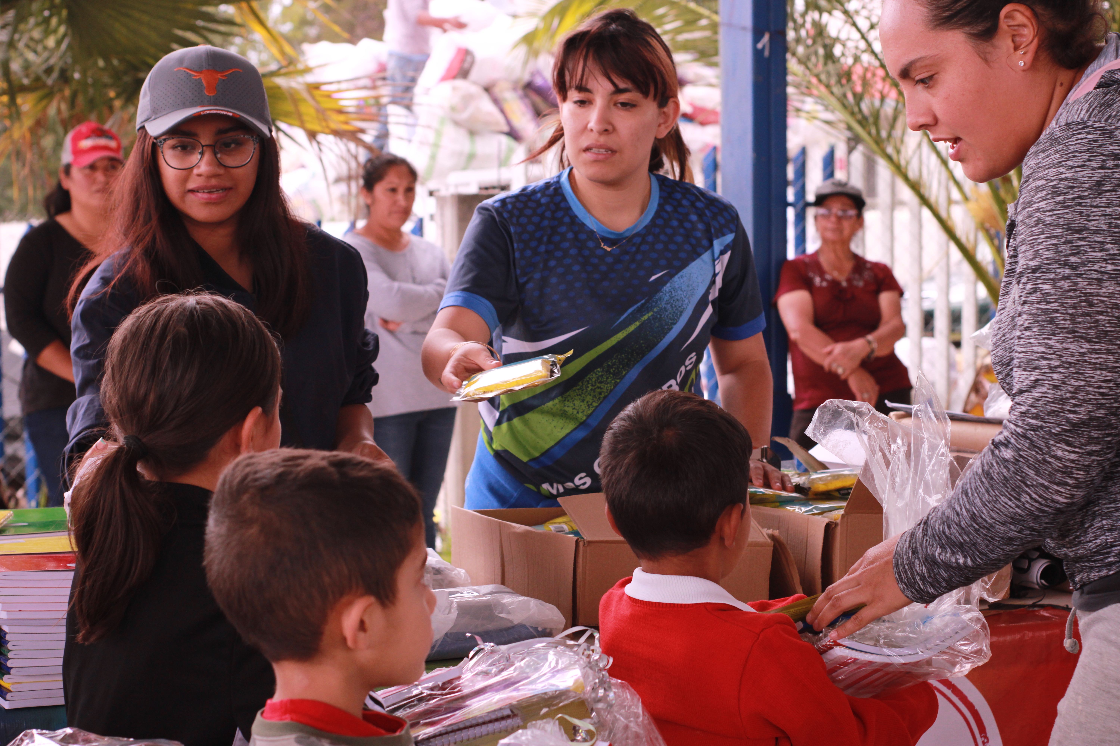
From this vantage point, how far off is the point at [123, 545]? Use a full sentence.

Along the camera's viewing axis, the point at [123, 545] is 1.62 m out.

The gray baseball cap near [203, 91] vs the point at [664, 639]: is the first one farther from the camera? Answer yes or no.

Yes.

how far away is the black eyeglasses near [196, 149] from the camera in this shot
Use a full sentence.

Looking through the camera, the black eyeglasses near [196, 149] are about 2.06 m away.

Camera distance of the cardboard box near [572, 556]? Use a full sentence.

In camera coordinates, the cardboard box near [572, 556] has a depth of 1.97 m.

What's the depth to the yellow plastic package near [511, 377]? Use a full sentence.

From the lens, the yellow plastic package near [511, 377] is about 1.84 m away.

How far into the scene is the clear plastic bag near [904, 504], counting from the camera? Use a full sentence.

The image puts the clear plastic bag near [904, 504] at a depth of 1.86 m.

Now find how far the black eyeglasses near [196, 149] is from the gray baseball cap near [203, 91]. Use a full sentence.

The black eyeglasses near [196, 149] lie at a distance from the gray baseball cap near [203, 91] of about 0.08 m.

